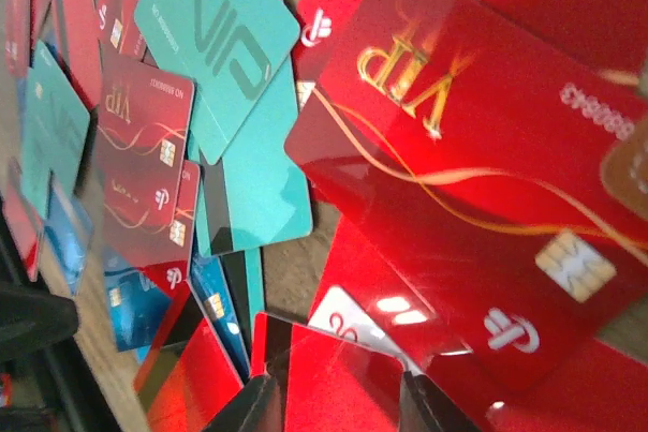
Which of the two, the teal credit card at (230, 41) or the red VIP card at (503, 217), is closer to the gripper's fingertips right now? the red VIP card
Which lateral direction increases the gripper's distance from the glossy red card at (591, 429)? left
Against the teal credit card at (230, 41), is the glossy red card at (591, 429) farther from or nearer to the camera? Reply farther or closer. closer
vertically in the picture, does the glossy red card at (591, 429) go down or up to reach the teal credit card at (230, 41)? up
